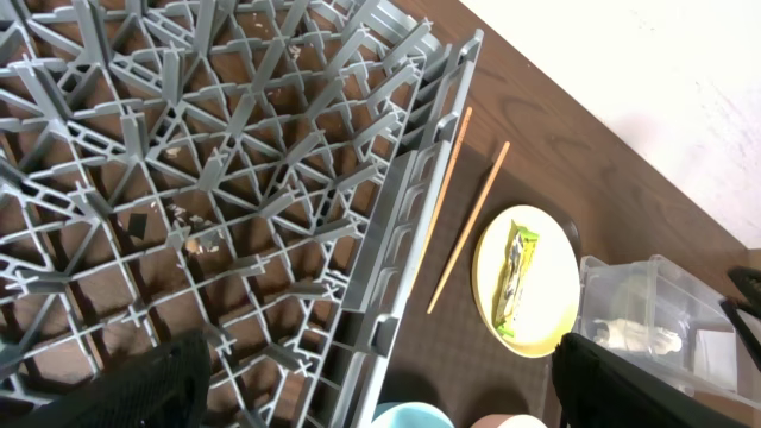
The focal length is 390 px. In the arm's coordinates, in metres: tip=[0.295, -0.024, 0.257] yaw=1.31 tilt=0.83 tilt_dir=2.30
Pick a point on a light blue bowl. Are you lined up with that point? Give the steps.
Light blue bowl: at (395, 410)
Spot straight below the gripper: (217, 313)
Offset right in the image ≈ 0.150 m
Offset up in the image ≈ -0.085 m
Image right, in the arm's axes = (cos(yaw), sin(yaw)) = (cos(1.31), sin(1.31)) = (0.258, 0.966)
Image up, in the arm's axes = (-sin(yaw), cos(yaw)) = (-0.966, 0.258)
Move = offset right × image right + offset up × image up = 0.150 × (0.258, 0.966) + (-0.085) × (-0.966, 0.258) = (0.121, 0.123) m
Target = tip + move = (0.295, -0.024) + (0.121, 0.123) = (0.416, 0.099) m
Length of the move = √(0.121² + 0.123²) = 0.173 m
Lined up (within 0.02 m)? 0.173 ≥ 0.02, so no
